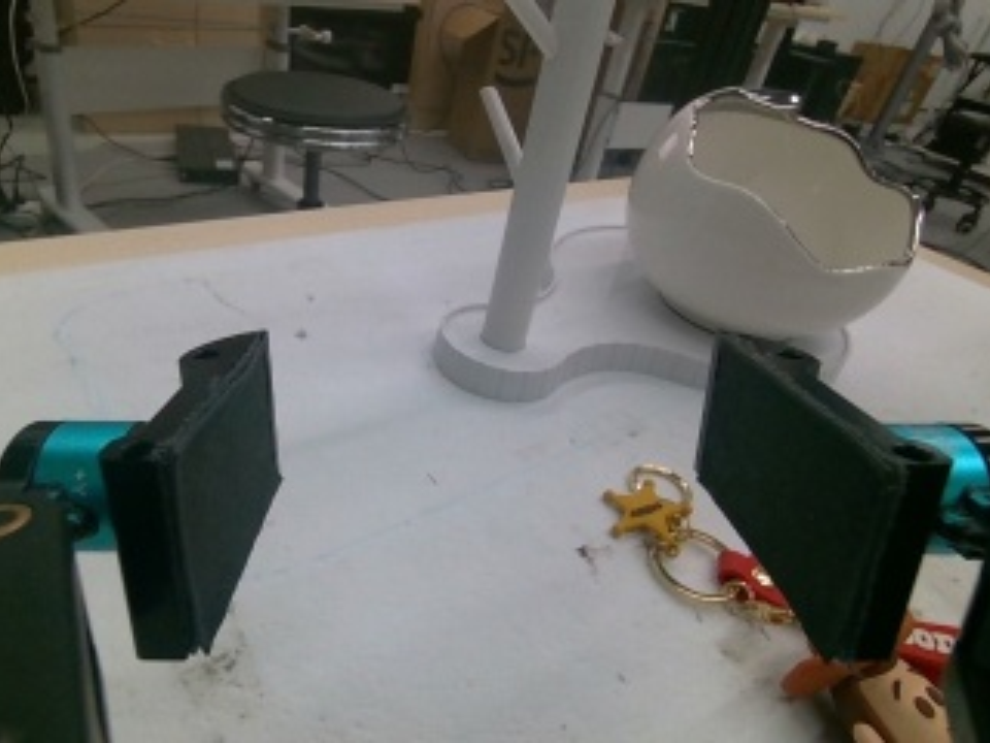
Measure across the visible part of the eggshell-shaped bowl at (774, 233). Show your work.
Physical span ≈ 12.6 cm
Edge pixels: (641, 167), (896, 287)
Span in the image = √((896 - 641)² + (287 - 167)²) = 282 px
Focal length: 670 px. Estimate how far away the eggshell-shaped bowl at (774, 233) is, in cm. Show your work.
Depth = focal length · physical span / span in the image = 670 · 12.6 / 282 = 29.9 cm
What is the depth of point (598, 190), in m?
0.615
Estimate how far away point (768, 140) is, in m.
0.358
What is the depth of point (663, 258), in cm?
32.4
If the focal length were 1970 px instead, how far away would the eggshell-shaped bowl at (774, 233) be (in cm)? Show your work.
Depth = focal length · physical span / span in the image = 1970 · 12.6 / 282 = 88.0 cm
